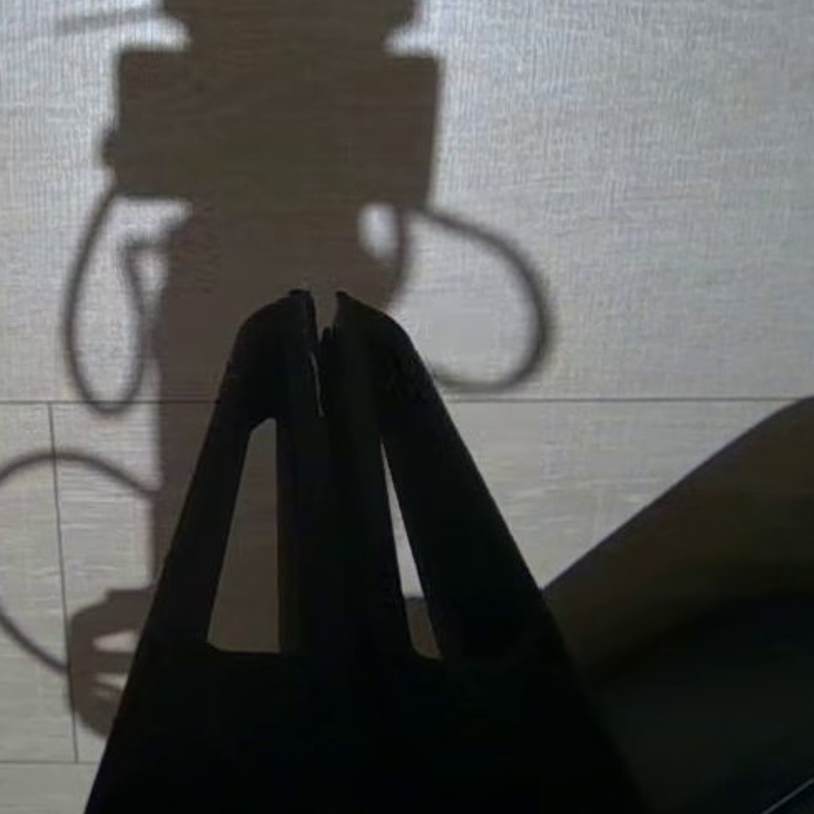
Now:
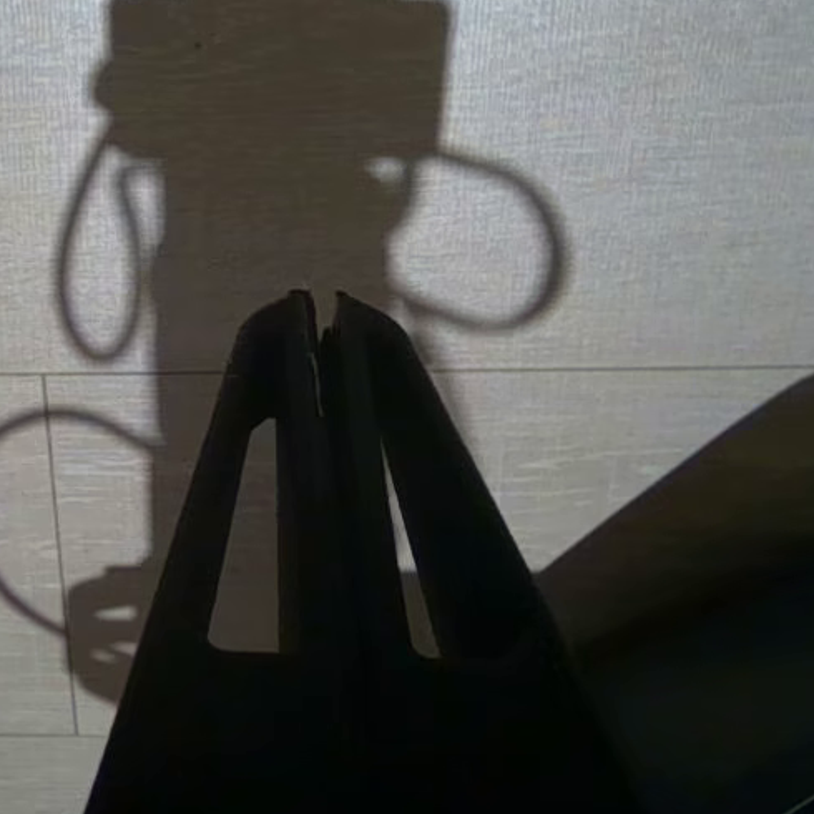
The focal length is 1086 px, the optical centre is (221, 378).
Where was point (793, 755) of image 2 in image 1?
[771, 759]
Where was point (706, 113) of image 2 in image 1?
[682, 156]
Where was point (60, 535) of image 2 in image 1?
[64, 560]
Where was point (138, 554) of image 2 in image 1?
[139, 579]
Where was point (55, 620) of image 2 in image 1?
[56, 651]
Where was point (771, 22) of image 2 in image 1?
[740, 70]
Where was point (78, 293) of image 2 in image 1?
[85, 323]
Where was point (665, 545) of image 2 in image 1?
[651, 574]
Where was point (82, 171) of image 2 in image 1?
[90, 207]
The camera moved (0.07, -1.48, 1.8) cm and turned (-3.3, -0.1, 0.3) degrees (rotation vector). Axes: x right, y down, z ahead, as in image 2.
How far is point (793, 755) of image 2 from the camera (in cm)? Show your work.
Same point in image 1: (771, 759)
Lens distortion: small
Without the rotation = (771, 759) rotated by (3.3, 0.1, -0.3) degrees = (765, 688)
Shift in y = 688 − 755 = -67 px
Pixels from centre = 688 − 378 = 310 px
Depth = (focal length × move down − pixels from centre × move ahead) ÷ shift = (1086 × (-1.48) − 310 × 1.8) ÷ (-67) = (-1607.28 − 558) ÷ (-67) = -2165.28 ÷ (-67) = 32.3 cm
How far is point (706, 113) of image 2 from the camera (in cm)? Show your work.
Same point in image 1: (682, 156)
Lens distortion: small
Without the rotation = (682, 156) rotated by (3.3, 0.1, -0.3) degrees = (689, 87)
Shift in y = 87 − 113 = -26 px
Pixels from centre = 87 − 378 = -291 px
Depth = (focal length × move down − pixels from centre × move ahead) ÷ shift = (1086 × (-1.48) − (-291) × 1.8) ÷ (-26) = (-1607.28 − (-523.8)) ÷ (-26) = -1083.48 ÷ (-26) = 41.7 cm
